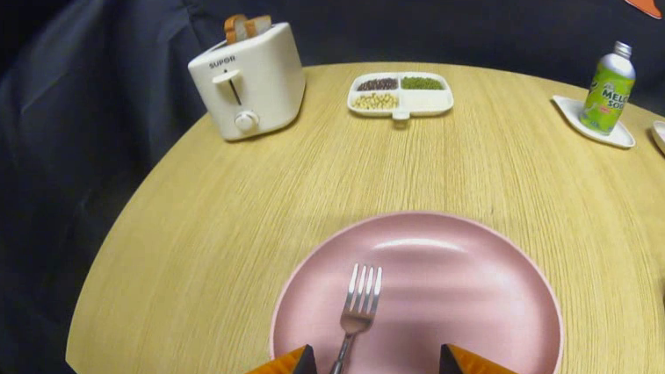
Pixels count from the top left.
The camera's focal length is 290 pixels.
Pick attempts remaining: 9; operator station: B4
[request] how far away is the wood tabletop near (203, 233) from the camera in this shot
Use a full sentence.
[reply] The depth of the wood tabletop near (203, 233) is 29.5 centimetres.
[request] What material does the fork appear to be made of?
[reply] The fork appears to be made of metal.
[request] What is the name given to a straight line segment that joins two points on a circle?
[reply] Such a line segment is called a chord.
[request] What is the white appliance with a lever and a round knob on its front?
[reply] It is a toaster.
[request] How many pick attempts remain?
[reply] 9 pick attempts
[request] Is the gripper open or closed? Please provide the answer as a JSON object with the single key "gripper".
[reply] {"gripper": "open"}
